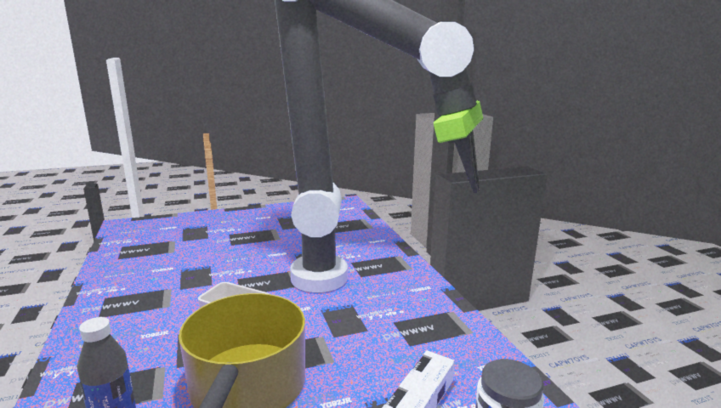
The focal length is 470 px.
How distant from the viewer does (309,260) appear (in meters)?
0.922

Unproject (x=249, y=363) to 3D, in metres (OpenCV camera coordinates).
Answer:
(-0.137, 0.196, 0.577)

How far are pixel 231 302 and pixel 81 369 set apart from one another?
22.8 cm

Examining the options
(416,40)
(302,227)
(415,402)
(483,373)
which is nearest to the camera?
(483,373)

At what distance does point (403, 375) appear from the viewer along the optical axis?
0.696 meters

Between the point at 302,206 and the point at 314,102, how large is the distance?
0.189 meters

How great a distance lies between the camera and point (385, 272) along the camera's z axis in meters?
1.003

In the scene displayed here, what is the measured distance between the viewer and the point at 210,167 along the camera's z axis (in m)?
2.644

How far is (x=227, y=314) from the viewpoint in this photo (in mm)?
726

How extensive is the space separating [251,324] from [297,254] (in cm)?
34.7

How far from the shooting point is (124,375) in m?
0.556

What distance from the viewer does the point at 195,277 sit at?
3.198 ft

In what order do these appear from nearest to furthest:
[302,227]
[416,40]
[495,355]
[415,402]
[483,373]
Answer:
[483,373] → [415,402] → [495,355] → [416,40] → [302,227]

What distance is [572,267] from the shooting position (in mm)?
2557

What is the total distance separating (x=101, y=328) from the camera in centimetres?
53.0

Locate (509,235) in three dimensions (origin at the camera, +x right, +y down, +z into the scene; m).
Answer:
(0.652, 0.139, 2.048)

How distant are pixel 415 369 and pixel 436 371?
0.029m

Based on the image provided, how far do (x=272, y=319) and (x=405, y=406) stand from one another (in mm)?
257

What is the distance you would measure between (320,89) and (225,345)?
456 mm

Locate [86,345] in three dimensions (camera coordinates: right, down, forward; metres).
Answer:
(-0.311, 0.161, 0.532)

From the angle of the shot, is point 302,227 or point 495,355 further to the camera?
point 302,227

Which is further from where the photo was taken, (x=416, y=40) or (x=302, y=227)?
(x=302, y=227)

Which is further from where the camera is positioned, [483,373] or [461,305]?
[461,305]
